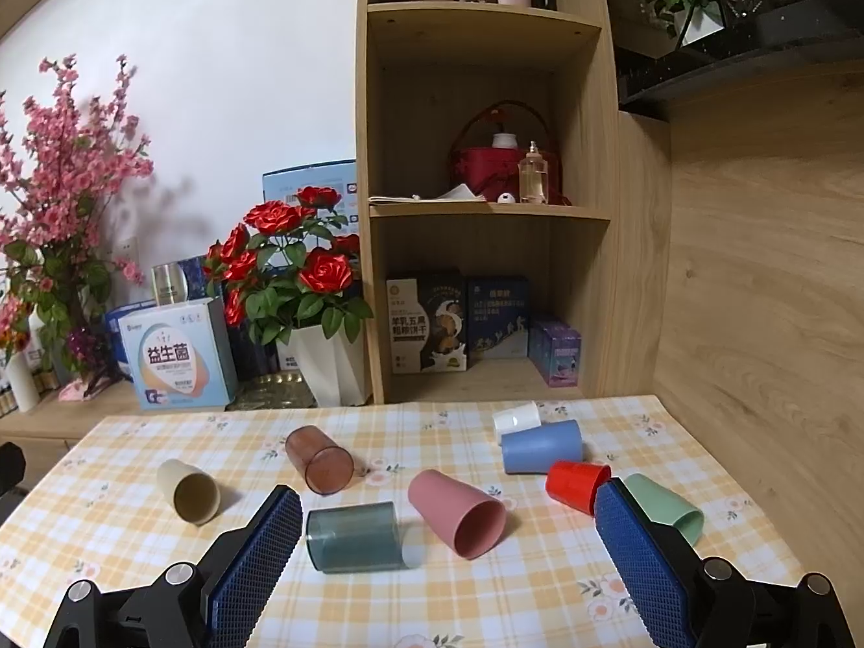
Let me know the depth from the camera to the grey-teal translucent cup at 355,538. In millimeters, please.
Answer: 363
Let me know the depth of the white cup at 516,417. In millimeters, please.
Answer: 586
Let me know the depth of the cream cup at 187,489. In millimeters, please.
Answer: 445
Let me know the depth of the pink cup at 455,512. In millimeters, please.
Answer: 384
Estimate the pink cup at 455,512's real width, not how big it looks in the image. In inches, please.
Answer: 2.6
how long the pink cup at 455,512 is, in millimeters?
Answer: 118
